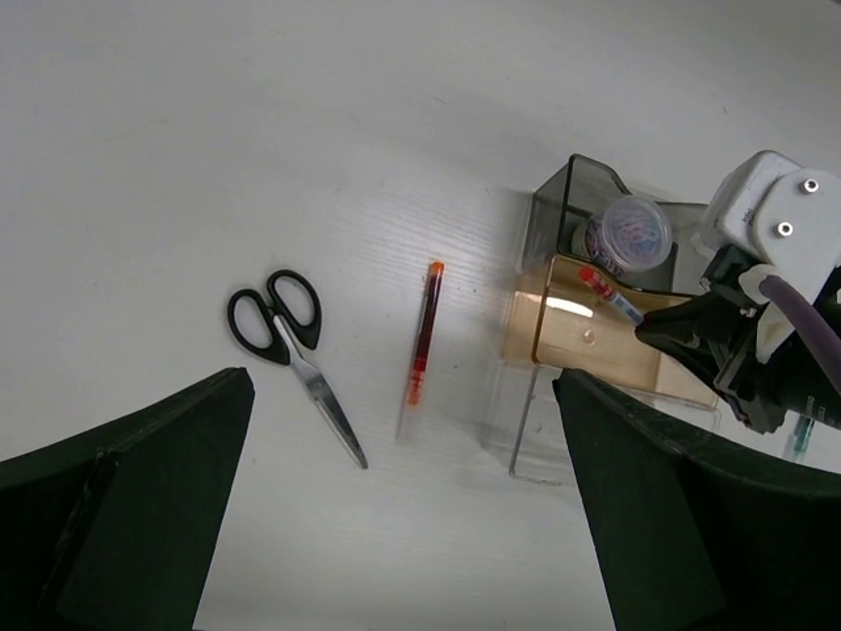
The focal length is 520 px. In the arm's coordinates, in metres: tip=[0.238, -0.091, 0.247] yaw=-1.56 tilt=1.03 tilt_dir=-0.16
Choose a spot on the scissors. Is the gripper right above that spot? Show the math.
Scissors: at (300, 368)
Where the gripper would land: (330, 381)
Offset right in the image ≈ -0.022 m
Offset up in the image ≈ 0.009 m
Image right, in the arm's axes = (cos(yaw), sin(yaw)) = (cos(-1.56), sin(-1.56)) = (0.011, -1.000)
Image up, in the arm's axes = (-sin(yaw), cos(yaw)) = (1.000, 0.011)
Move = offset right × image right + offset up × image up = -0.022 × (0.011, -1.000) + 0.009 × (1.000, 0.011) = (0.009, 0.022) m
New position = tip + move = (0.238, -0.091) + (0.009, 0.022) = (0.247, -0.069) m
Distance to move = √(0.009² + 0.022²) = 0.024 m
Lined up (within 0.02 m)? 0.024 ≥ 0.02, so no
